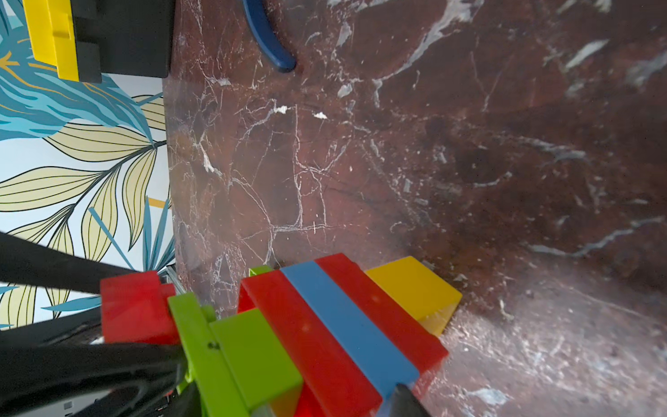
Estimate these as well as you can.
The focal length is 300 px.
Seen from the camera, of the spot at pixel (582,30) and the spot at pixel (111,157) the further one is the spot at pixel (111,157).
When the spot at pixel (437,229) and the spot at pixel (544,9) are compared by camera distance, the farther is the spot at pixel (437,229).
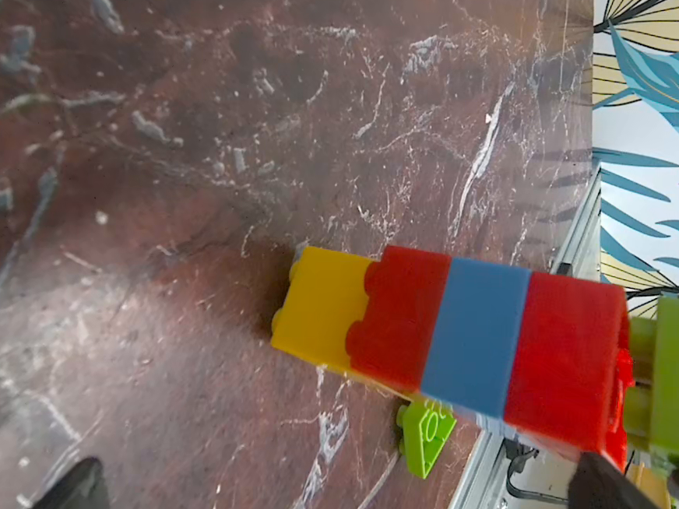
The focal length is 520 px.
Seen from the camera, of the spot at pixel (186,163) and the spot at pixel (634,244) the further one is the spot at pixel (634,244).
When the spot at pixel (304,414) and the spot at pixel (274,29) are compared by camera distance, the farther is the spot at pixel (304,414).
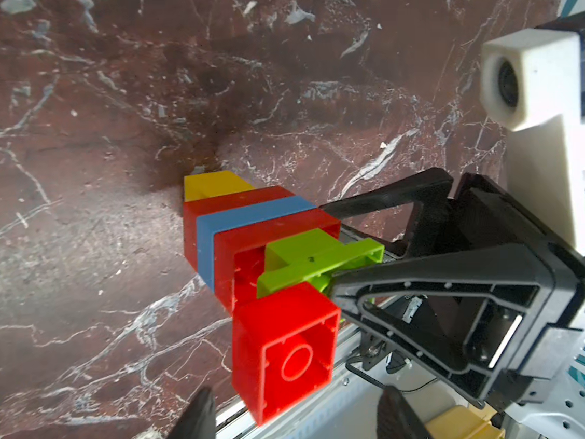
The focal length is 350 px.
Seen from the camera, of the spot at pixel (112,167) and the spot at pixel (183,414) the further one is the spot at pixel (112,167).
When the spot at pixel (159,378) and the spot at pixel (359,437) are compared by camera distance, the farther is the spot at pixel (359,437).
